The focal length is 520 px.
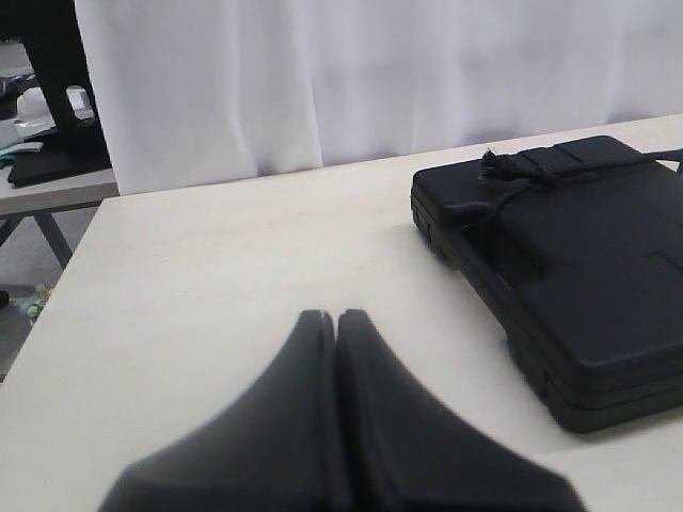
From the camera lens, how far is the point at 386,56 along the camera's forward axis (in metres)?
0.633

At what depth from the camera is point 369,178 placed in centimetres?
64.5

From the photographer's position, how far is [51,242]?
1.306 metres

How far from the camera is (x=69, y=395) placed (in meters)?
0.377

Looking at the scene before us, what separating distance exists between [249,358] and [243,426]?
0.335m

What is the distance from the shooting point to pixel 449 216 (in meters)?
0.439

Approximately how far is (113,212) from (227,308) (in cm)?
26.5

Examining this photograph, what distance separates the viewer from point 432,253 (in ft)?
1.609

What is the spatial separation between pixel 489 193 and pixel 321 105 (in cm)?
28.0

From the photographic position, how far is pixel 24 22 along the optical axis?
2.199 feet

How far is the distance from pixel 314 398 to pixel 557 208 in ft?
1.270

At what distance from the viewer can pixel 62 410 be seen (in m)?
0.365

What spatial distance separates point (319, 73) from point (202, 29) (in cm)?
14.0

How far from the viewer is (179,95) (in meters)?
0.609

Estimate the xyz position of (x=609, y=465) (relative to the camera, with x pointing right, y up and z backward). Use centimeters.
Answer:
(14.9, -12.9, -29.3)

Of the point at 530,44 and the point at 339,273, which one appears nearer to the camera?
the point at 339,273

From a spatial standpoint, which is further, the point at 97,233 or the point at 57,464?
the point at 97,233

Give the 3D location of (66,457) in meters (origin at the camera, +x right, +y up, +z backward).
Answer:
(-0.171, -0.141, -0.332)

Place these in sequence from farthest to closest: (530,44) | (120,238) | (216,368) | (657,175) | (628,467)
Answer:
(530,44) > (120,238) > (657,175) > (216,368) > (628,467)

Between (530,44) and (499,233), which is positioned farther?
(530,44)

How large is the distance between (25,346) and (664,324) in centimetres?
45.6

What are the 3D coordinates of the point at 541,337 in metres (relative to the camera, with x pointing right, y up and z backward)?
(0.119, -0.062, -0.313)

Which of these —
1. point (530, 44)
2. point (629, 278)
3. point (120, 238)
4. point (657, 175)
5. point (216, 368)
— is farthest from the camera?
point (530, 44)
